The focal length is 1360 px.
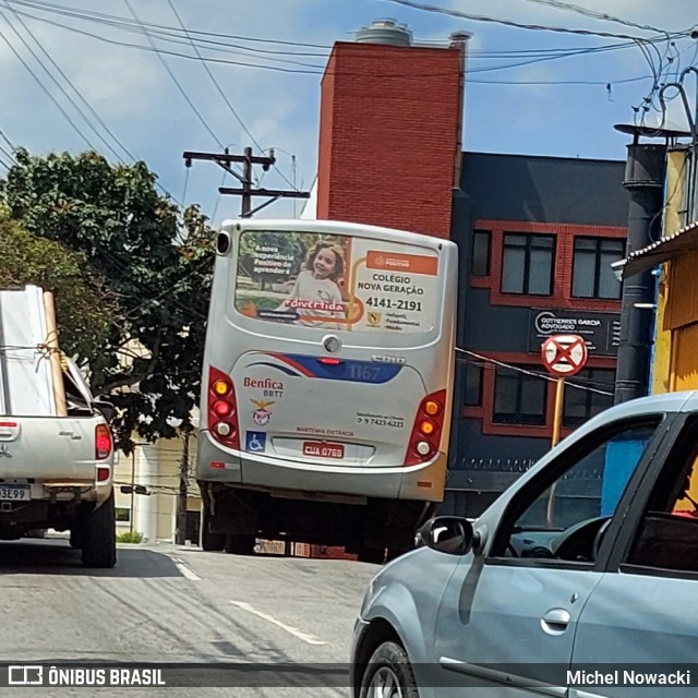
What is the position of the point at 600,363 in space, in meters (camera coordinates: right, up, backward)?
(6.28, -0.37, -34.03)

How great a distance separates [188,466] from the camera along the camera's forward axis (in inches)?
1676

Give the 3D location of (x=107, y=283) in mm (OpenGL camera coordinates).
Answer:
(-5788, 1581, -32656)

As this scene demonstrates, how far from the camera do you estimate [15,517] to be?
1298 cm

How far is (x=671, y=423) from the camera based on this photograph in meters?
4.44

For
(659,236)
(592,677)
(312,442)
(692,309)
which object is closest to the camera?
(592,677)

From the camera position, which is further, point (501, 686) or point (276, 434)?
point (276, 434)

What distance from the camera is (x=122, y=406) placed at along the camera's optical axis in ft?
113

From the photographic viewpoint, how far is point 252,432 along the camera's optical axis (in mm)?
12312

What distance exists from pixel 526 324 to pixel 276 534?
20938 millimetres

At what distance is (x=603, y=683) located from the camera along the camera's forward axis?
4148mm

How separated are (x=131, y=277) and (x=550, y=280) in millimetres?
10289

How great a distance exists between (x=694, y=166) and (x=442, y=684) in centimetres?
1545

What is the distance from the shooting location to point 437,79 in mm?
32719

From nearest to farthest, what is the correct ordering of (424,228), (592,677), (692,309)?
(592,677)
(692,309)
(424,228)

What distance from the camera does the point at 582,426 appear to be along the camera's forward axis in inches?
195

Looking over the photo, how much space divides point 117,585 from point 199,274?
2170 cm

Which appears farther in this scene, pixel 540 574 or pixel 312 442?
pixel 312 442

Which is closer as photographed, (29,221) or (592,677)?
(592,677)

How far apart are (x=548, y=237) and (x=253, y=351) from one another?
22.3 metres

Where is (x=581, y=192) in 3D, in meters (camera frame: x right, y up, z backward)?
(5.76, 3.87, -33.72)

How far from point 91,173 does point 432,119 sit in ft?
27.6

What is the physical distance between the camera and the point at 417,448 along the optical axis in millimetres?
12438
